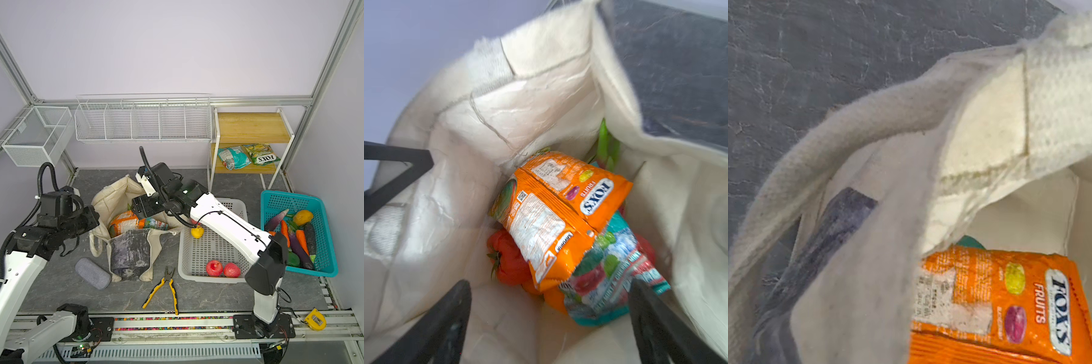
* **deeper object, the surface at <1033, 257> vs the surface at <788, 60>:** the surface at <788, 60>
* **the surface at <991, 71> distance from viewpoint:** 10 cm
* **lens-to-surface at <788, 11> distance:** 40 cm
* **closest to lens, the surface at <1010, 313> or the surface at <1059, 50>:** the surface at <1059, 50>
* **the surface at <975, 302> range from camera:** 23 cm
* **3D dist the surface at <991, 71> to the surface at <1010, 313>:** 15 cm
